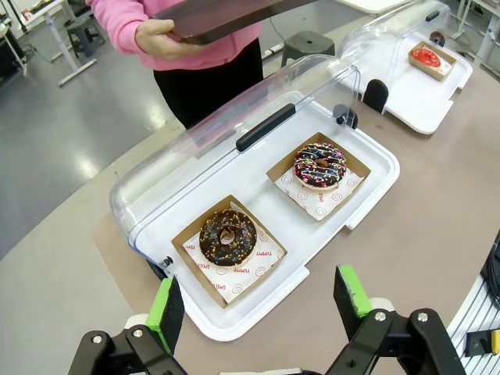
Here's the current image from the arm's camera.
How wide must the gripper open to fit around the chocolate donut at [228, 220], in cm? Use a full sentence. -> The true width of the chocolate donut at [228, 220] is 8.9 cm.
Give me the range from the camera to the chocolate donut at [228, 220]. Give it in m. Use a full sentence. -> The range from the camera to the chocolate donut at [228, 220] is 0.443 m.
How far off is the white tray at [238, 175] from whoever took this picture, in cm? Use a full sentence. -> Looking through the camera, the white tray at [238, 175] is about 52.8 cm away.
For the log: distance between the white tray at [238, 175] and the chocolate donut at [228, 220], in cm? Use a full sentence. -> The distance separating the white tray at [238, 175] and the chocolate donut at [228, 220] is roughly 11.5 cm.
